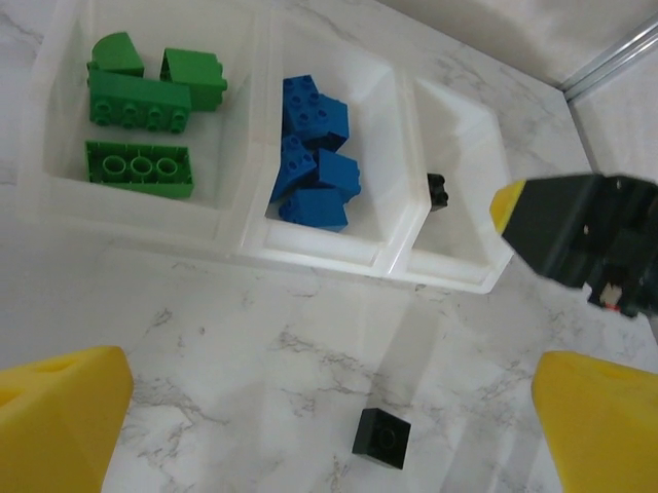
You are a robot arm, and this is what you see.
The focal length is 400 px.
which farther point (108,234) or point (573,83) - point (573,83)
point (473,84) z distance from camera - 57 cm
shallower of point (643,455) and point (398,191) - point (643,455)
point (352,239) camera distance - 30 cm
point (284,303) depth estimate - 30 cm
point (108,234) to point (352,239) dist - 16 cm
